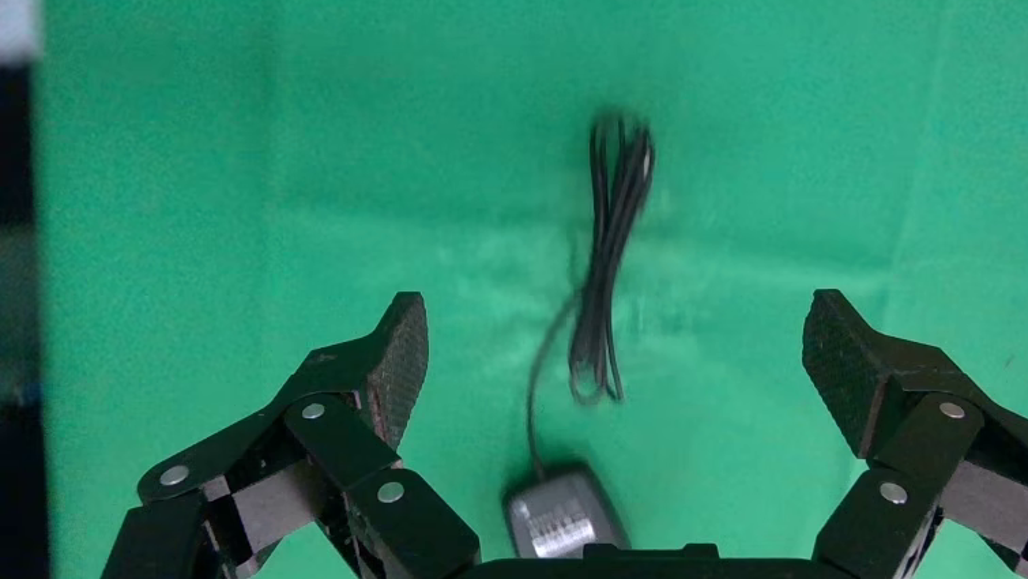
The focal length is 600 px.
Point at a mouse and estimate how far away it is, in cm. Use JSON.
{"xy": [564, 515], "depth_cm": 29.3}
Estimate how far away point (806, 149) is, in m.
0.305
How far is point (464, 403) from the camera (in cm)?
29.4
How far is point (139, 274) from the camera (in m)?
0.260
